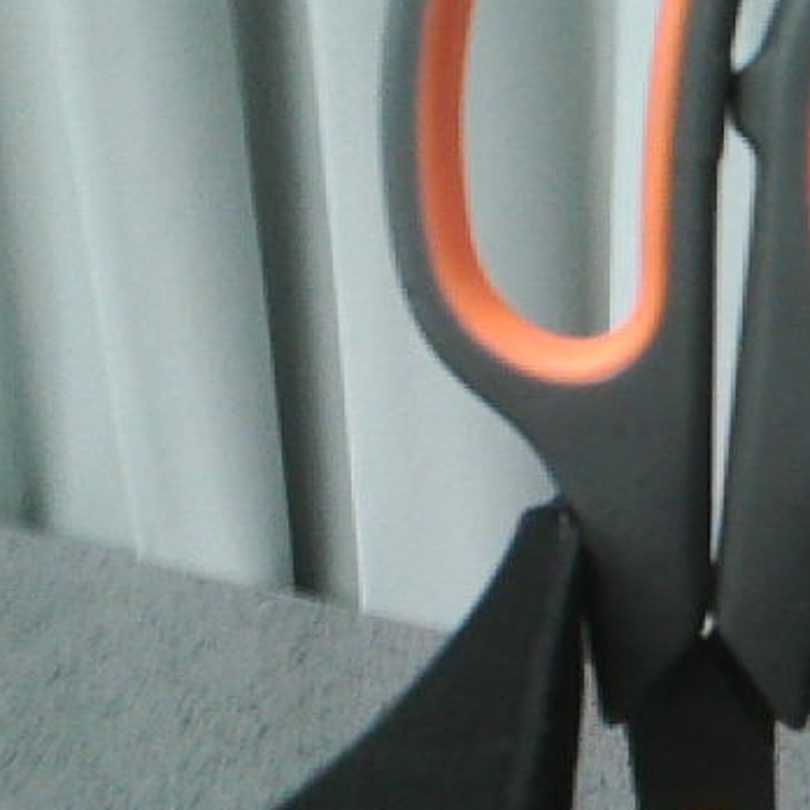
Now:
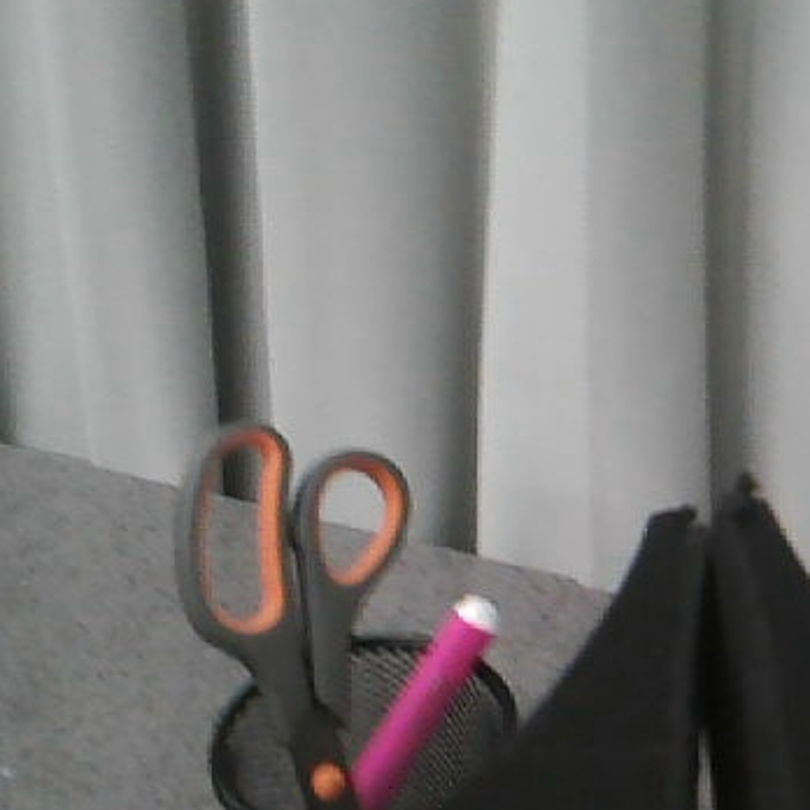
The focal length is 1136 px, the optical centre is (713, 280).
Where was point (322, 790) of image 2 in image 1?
out of view
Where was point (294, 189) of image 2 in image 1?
[375, 210]
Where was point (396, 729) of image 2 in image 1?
out of view
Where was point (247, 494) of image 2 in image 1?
[325, 592]
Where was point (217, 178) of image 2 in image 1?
[279, 202]
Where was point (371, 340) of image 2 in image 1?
[474, 399]
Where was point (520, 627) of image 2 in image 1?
hidden
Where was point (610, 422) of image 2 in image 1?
hidden
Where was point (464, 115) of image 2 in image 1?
[585, 107]
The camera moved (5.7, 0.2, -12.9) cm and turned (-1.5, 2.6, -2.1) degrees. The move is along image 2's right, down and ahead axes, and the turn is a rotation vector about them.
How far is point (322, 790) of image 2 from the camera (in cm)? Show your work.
Same point in image 1: out of view, so can't triangulate
Estimated depth: about 35.3 cm
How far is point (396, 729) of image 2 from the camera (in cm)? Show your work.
Same point in image 1: out of view, so can't triangulate
Estimated depth: about 36.4 cm
